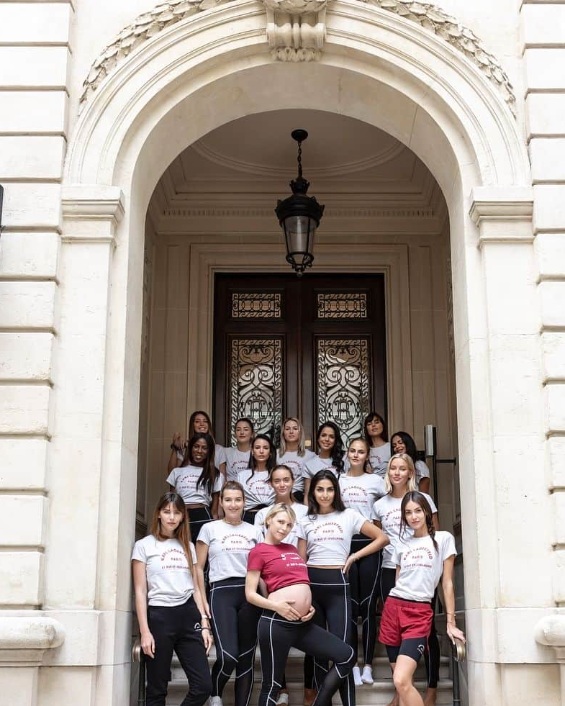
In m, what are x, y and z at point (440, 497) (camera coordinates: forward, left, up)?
(10.02, -1.81, -1.65)

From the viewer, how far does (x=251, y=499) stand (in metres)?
8.05

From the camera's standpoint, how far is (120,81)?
7131 mm

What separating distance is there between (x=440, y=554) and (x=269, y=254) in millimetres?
5274

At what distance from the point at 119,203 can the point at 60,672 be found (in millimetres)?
3438

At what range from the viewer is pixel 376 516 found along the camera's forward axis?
7.40m

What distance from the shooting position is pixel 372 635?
7.26 metres

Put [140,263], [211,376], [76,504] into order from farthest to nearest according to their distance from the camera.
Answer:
[211,376]
[140,263]
[76,504]

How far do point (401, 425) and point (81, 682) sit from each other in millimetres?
5280

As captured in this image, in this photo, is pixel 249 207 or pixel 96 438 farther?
pixel 249 207

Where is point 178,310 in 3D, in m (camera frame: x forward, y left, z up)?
(10.63, 1.23, 0.50)

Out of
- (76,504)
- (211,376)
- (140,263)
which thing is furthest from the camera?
(211,376)

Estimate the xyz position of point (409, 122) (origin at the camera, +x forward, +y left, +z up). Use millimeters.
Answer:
(7613, -1081, 1948)

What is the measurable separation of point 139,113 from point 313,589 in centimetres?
398

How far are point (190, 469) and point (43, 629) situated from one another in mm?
2606

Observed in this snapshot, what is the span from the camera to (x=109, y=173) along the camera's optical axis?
274 inches

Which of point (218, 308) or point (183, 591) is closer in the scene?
point (183, 591)

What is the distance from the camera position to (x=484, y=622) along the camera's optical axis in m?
6.16

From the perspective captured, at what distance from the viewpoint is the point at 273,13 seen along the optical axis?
732cm

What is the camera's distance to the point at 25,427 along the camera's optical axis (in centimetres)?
631

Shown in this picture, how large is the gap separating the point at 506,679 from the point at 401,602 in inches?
36.1

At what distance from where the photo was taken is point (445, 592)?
635cm
